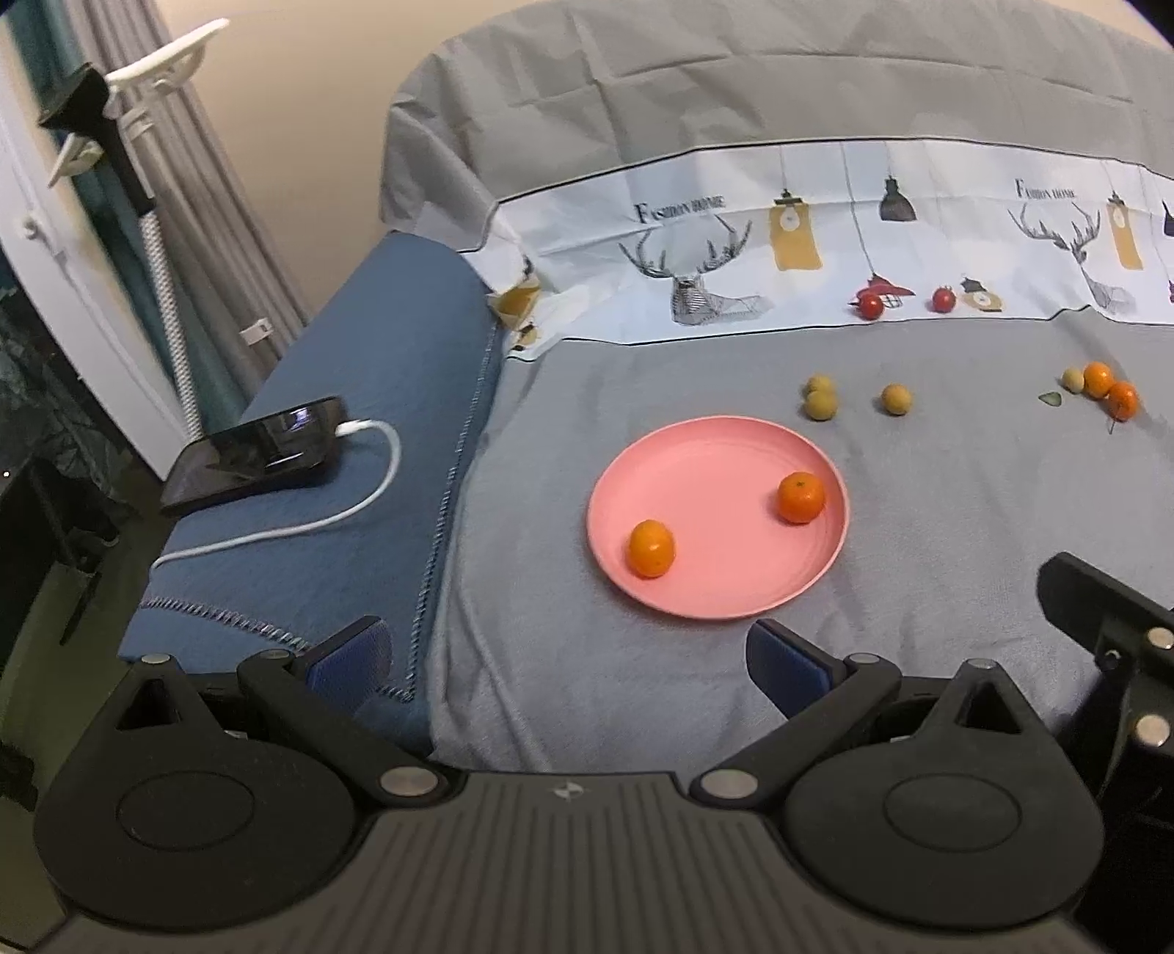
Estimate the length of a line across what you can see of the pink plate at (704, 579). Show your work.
True size ≈ 20.1 cm
Opposite edges: (585, 517), (850, 517)
Size in pixels = 850 − 585 = 265 px
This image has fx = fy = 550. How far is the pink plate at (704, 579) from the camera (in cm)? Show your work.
Depth = focal length × true size / size in pixels = 550 × 20.1 / 265 = 41.7 cm
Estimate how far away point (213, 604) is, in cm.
26.8
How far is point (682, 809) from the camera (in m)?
0.06
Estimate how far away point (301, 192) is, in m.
0.84
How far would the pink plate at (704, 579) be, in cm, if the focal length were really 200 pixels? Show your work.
Depth = focal length × true size / size in pixels = 200 × 20.1 / 265 = 15.2 cm
